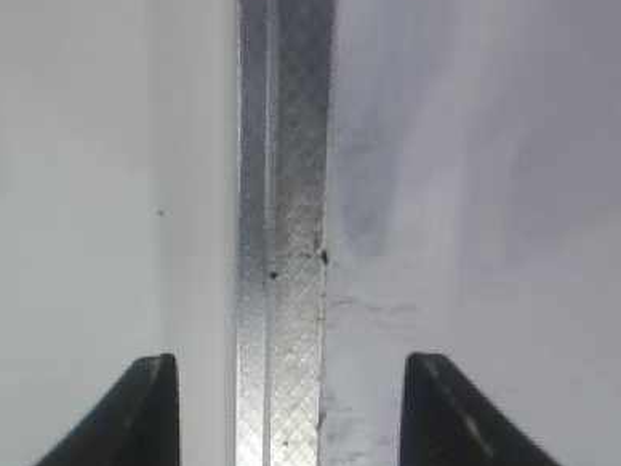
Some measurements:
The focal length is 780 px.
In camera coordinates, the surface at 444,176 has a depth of 157mm.
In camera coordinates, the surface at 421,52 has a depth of 147mm.
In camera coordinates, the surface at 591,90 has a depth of 153mm.
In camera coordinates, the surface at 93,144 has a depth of 151mm.
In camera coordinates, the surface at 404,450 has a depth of 117mm.
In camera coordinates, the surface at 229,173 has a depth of 156mm.
